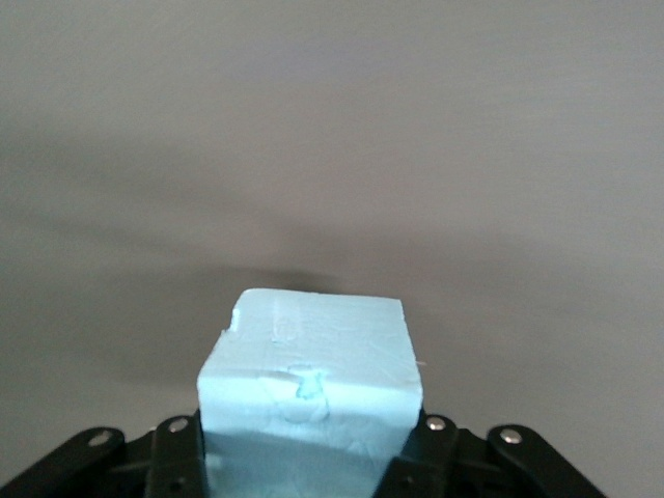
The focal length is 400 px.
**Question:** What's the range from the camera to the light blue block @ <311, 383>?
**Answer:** Approx. 106 millimetres.

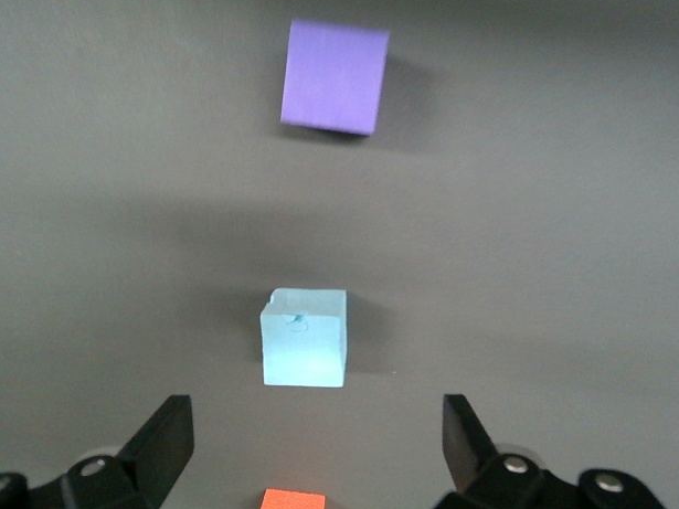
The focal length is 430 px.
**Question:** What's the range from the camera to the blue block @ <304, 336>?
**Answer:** Approx. 313 millimetres.

